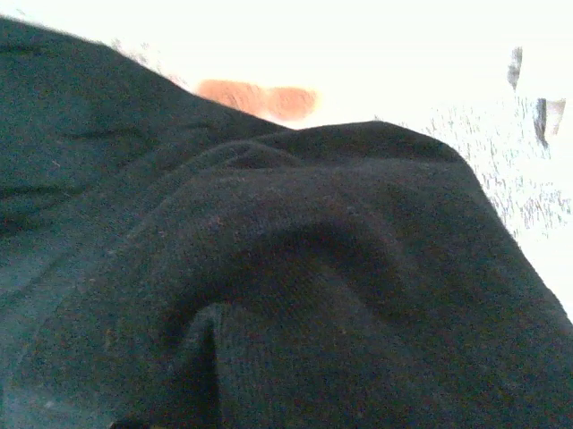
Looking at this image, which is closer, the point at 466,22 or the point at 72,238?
the point at 72,238

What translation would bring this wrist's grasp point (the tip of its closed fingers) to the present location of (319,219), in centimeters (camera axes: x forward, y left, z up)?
(2.9, -0.9, 3.4)

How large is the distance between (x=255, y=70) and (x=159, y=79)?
0.061 m

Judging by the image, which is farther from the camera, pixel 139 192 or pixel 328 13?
pixel 328 13

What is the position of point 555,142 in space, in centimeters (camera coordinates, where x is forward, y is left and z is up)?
(20.6, -15.9, 4.3)

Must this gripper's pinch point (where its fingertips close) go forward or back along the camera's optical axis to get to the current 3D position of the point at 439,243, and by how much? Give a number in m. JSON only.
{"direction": "forward", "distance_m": 0.041}

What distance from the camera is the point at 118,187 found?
19.4cm

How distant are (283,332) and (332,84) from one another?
0.573ft

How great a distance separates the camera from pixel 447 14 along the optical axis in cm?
22.0

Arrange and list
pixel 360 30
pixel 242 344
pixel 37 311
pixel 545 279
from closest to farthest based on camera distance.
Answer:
pixel 242 344, pixel 37 311, pixel 545 279, pixel 360 30

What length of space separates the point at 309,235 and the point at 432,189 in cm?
6.7

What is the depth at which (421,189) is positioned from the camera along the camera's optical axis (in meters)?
0.150

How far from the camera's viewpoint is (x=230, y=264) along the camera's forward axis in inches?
4.17

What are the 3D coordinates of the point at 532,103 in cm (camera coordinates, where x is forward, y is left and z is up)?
(21.0, -14.8, 6.8)

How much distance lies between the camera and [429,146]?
0.186 m

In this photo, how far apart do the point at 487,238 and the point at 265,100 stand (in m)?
0.148

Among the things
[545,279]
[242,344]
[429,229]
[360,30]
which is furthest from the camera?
[360,30]

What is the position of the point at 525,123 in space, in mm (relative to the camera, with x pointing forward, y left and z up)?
(208, -142, 55)

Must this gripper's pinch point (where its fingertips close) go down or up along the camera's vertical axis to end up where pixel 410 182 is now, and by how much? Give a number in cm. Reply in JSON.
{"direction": "up", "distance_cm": 4.9}

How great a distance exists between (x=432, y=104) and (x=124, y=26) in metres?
0.206

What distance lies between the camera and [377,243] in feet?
0.406

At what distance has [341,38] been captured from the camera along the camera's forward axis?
0.221 m

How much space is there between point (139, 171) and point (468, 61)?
210 mm

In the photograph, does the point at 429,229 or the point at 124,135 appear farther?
the point at 124,135

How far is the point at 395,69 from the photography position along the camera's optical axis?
217 millimetres

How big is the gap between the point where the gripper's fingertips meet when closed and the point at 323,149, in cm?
11.8

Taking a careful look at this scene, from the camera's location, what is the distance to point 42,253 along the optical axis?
0.611ft
